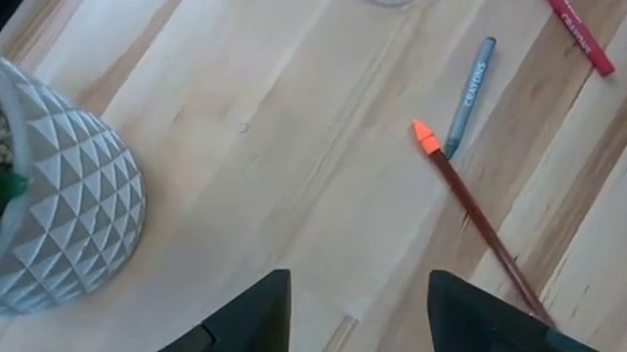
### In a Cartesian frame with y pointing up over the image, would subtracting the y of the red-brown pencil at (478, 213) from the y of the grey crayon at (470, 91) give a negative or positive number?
Positive.

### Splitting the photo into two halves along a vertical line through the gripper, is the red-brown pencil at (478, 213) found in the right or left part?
Right.

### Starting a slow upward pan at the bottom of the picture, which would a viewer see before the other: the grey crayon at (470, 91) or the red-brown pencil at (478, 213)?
The red-brown pencil.

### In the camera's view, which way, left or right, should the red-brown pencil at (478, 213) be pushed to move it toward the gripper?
Left.

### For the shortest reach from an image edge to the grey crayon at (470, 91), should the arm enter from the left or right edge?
Right.

